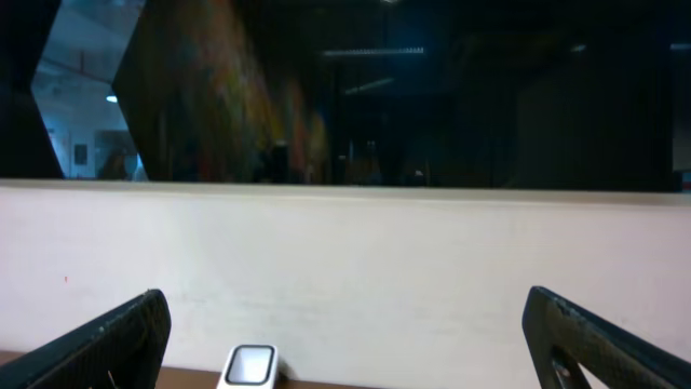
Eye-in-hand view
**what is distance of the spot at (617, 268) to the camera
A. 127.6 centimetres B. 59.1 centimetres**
B

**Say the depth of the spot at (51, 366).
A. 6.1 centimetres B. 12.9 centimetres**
A

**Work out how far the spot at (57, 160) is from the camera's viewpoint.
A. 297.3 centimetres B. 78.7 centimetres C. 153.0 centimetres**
B

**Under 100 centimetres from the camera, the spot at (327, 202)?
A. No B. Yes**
B

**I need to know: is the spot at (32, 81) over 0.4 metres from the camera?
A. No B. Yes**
B

